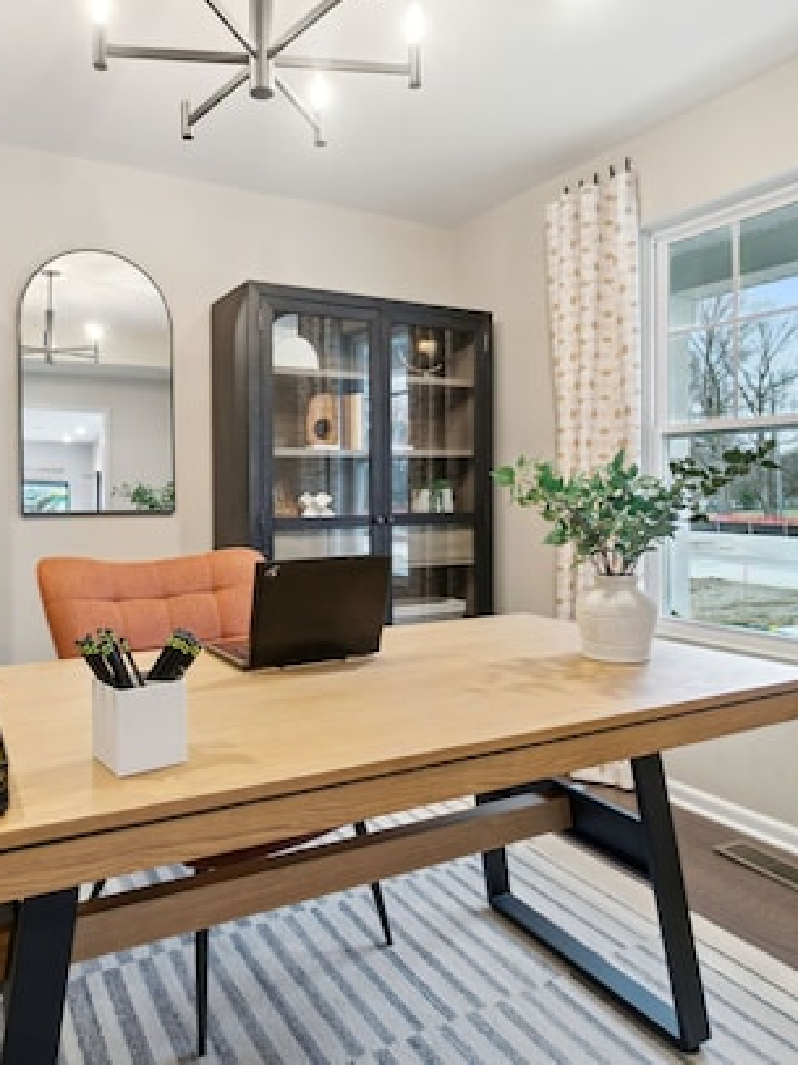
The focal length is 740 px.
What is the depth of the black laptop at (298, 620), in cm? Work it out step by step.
Endpoints: (207, 648), (383, 636)
Real span ≈ 35.5 cm
Apparent span = sqrt((383 - 207)^2 + (648 - 636)^2) = 176 px
Depth = focal length * real span / apparent span = 740 * 35.5 / 176 = 149.3 cm
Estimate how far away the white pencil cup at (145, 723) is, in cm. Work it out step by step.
Endpoints: (91, 729), (188, 729)
Real span ≈ 12.9 cm
Apparent span = 188 - 91 = 97 px
Depth = focal length * real span / apparent span = 740 * 12.9 / 97 = 98.4 cm
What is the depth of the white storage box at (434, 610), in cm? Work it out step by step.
Endpoints: (392, 612), (467, 604)
Real span ≈ 34.5 cm
Apparent span = sqrt((467 - 392)^2 + (612 - 604)^2) = 75 px
Depth = focal length * real span / apparent span = 740 * 34.5 / 75 = 340.4 cm
